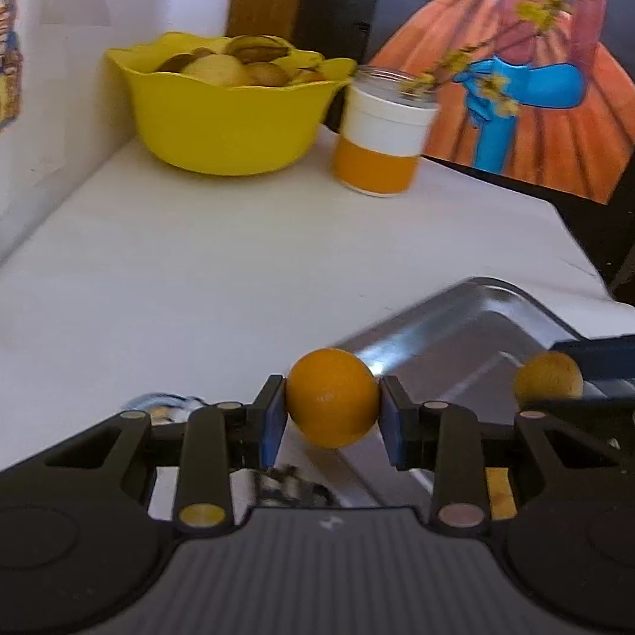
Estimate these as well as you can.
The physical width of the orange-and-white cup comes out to 7.4 cm.
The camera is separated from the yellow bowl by 30.8 cm.
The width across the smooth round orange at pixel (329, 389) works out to 2.9 cm.
